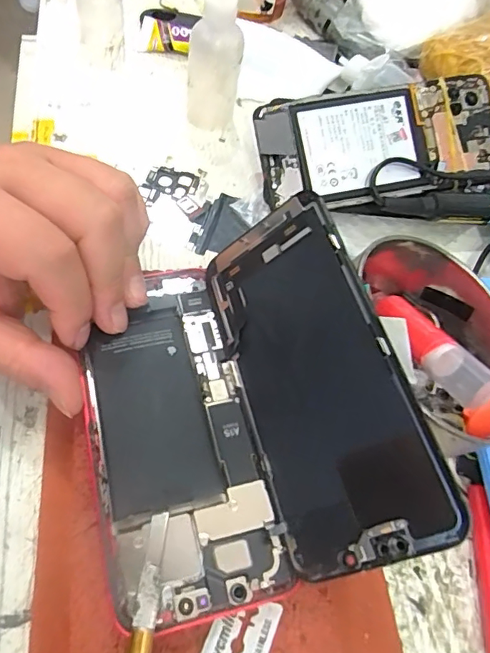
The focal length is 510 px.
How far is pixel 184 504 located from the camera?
19.7cm

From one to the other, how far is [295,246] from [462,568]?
0.167 metres

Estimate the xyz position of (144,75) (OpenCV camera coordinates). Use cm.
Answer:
(-7.8, -19.5, 38.0)

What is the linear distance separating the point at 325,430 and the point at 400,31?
0.322m

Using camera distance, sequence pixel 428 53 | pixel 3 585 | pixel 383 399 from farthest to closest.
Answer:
pixel 428 53 > pixel 3 585 > pixel 383 399

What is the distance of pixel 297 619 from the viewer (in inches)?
7.69

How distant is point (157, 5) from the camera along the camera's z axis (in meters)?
0.419

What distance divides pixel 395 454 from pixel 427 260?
0.107 meters

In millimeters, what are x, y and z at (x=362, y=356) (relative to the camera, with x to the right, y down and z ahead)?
(42, 11, 188)

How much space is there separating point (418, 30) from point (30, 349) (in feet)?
1.154

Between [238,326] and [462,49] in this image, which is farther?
[462,49]

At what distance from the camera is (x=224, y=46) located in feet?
1.025

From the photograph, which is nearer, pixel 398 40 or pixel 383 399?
pixel 383 399

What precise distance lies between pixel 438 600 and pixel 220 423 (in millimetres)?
126

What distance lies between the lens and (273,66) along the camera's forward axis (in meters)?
0.394

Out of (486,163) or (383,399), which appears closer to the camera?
(383,399)

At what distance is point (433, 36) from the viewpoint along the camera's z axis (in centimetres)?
36.0

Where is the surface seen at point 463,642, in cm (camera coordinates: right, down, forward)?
(9.3, 13.5, 23.2)

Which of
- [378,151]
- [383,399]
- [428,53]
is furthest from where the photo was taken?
[428,53]

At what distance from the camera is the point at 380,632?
0.224 m

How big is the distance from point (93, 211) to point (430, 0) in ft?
1.063

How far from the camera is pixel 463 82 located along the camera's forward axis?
0.331m

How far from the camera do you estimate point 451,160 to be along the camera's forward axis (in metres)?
0.328
